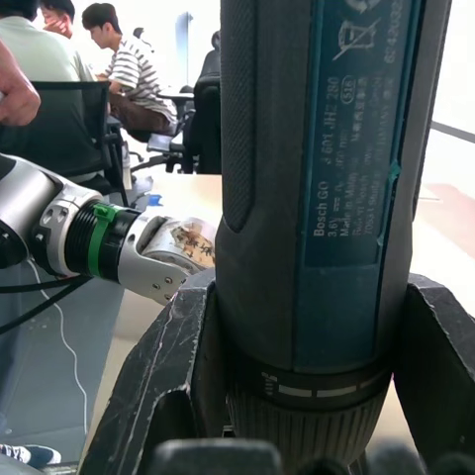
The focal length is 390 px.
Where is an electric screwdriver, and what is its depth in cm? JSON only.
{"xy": [329, 81], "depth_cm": 5.5}
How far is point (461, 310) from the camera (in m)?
0.069
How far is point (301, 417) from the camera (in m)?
0.074
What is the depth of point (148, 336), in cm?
6.5
